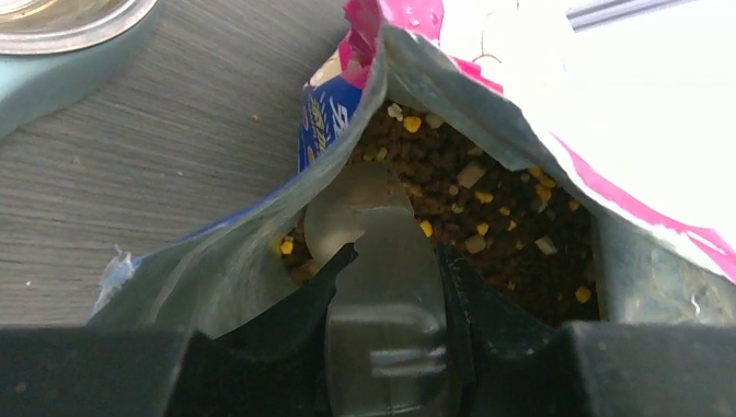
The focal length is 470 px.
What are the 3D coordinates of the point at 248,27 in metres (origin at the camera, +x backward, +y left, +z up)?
(-0.282, 0.070, 0.107)

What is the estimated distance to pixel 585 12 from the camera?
0.718m

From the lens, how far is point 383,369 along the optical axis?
88 millimetres

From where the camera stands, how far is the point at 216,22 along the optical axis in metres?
0.266

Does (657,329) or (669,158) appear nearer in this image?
(657,329)

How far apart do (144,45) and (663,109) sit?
26.42 inches

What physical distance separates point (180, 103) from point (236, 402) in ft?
0.744

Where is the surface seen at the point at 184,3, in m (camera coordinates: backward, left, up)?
(-0.253, 0.096, 0.107)

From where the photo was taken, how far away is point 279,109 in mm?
296

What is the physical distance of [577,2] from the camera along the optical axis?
2.346 feet

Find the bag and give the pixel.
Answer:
(457,62)

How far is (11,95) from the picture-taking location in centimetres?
15.0

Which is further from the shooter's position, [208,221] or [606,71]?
[606,71]

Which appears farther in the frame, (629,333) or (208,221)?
(208,221)

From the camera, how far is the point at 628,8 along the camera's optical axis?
68.3cm

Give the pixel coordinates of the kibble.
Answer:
(494, 238)

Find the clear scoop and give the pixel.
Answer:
(348, 211)

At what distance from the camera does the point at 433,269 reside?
119mm

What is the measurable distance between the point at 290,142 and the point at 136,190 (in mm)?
100

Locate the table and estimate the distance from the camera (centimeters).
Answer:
(193, 123), 25.1 centimeters
